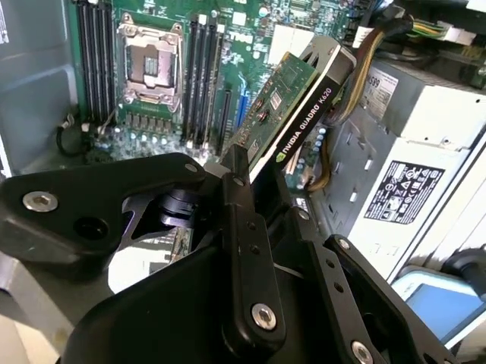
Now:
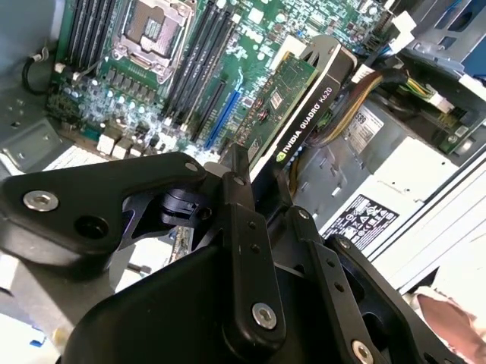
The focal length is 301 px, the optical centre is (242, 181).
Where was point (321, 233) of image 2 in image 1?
[364, 211]
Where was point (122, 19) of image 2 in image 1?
[123, 66]
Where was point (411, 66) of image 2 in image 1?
[417, 7]
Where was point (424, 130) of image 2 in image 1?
[448, 72]
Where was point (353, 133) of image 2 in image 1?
[371, 100]
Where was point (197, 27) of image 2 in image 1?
[189, 50]
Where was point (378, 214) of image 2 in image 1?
[420, 175]
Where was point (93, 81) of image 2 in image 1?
[116, 129]
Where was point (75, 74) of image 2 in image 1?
[99, 128]
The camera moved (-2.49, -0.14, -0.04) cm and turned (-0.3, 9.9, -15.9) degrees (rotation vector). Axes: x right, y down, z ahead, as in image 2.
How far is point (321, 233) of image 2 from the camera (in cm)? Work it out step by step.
In image 1: (364, 211)
Lens distortion: small
With the camera's turn undone = (364, 211) rotated by (0.3, -9.9, 15.9) degrees = (296, 232)
Parallax in x = 296 - 321 = -25 px
Pixels from centre = 296 - 242 = 54 px
Depth = (focal length * move right - pixels from centre * move ahead) / parallax = (301 * (-2.49) - 54 * (-0.04)) / (-25) = (-749.49 - (-2.16)) / (-25) = -747.33 / (-25) = 29.9 cm
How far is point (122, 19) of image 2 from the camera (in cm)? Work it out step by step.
In image 1: (123, 66)
Lens distortion: small
With the camera's turn undone = (123, 66) rotated by (0.3, -9.9, 15.9) degrees = (99, 17)
Parallax in x = 99 - 122 = -23 px
Pixels from centre = 99 - 242 = -143 px
Depth = (focal length * move right - pixels from centre * move ahead) / parallax = (301 * (-2.49) - (-143) * (-0.04)) / (-23) = (-749.49 - 5.72) / (-23) = -755.21 / (-23) = 32.8 cm
